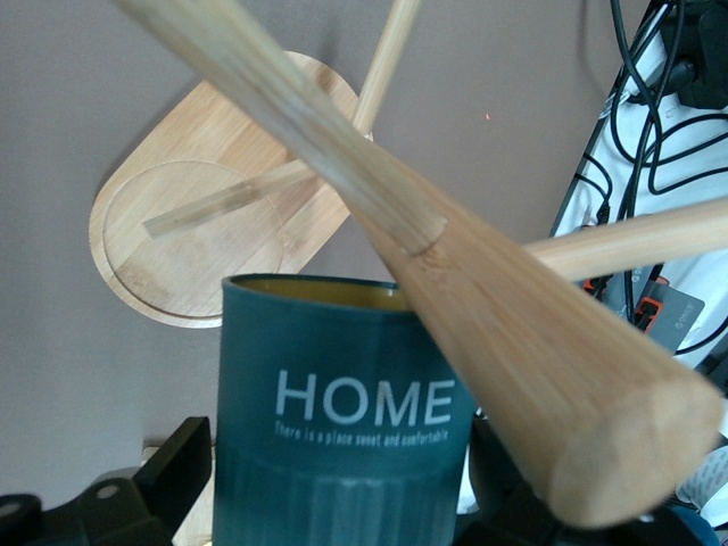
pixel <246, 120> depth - 28.4 cm.
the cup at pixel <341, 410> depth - 9.6 cm.
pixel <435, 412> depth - 10.3 cm.
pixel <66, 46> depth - 25.1 cm.
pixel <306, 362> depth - 9.5 cm.
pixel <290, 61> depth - 6.0 cm.
